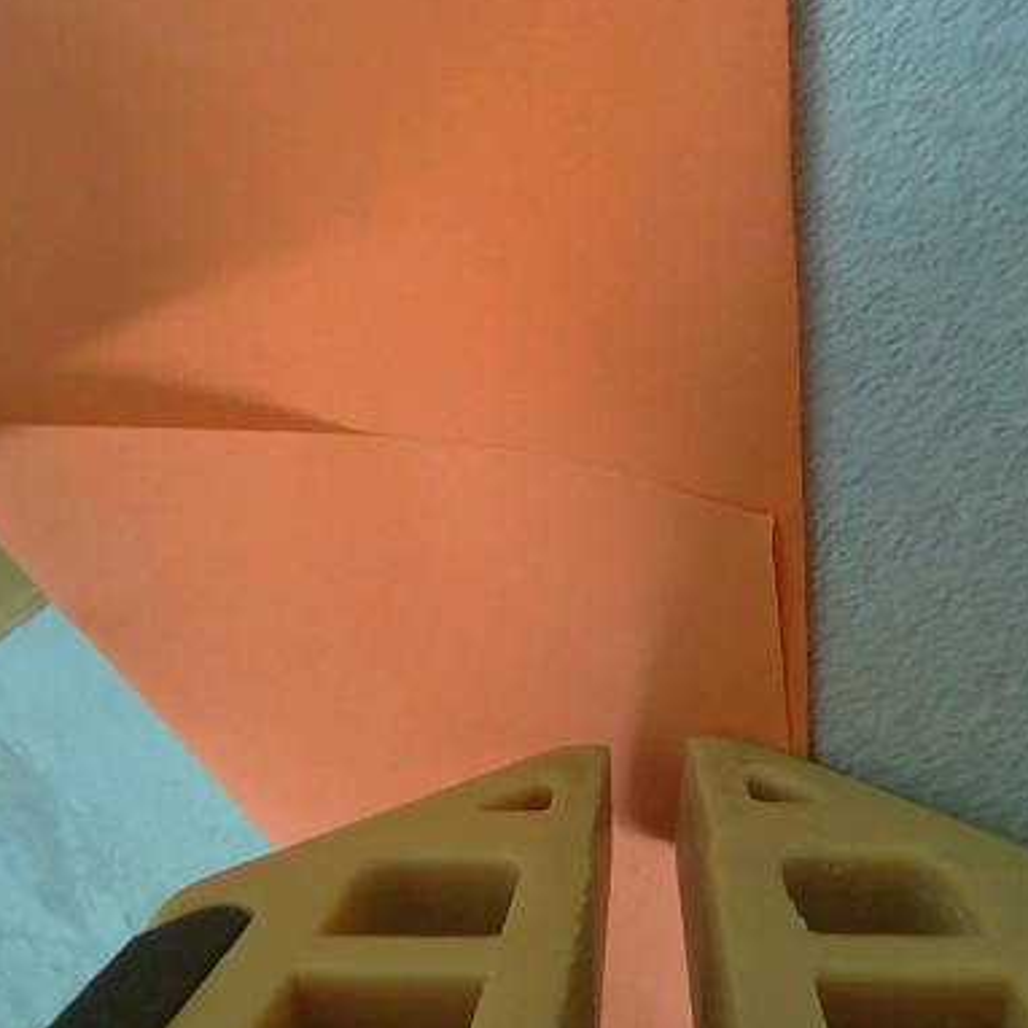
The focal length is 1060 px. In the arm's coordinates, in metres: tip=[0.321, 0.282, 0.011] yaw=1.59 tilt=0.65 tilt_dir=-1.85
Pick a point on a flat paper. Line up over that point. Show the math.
Flat paper: at (361, 170)
Where the gripper would land: (658, 787)
Gap right in the picture ≈ -0.030 m
Gap up in the picture ≈ 0.053 m
Picture right, in the arm's axes = (cos(yaw), sin(yaw)) = (cos(1.59), sin(1.59)) = (-0.019, 1.000)
Picture up, in the arm's axes = (-sin(yaw), cos(yaw)) = (-1.000, -0.019)
Move = gap right * picture right + gap up * picture up = -0.030 * (-0.019, 1.000) + 0.053 * (-1.000, -0.019) = (-0.052, -0.031) m
Target = tip + move = (0.321, 0.282) + (-0.052, -0.031) = (0.269, 0.251) m
Length of the move = sqrt((-0.052)^2 + (-0.031)^2) = 0.061 m
Lined up before the move (within 0.02 m)? 0.061 >= 0.02, so no
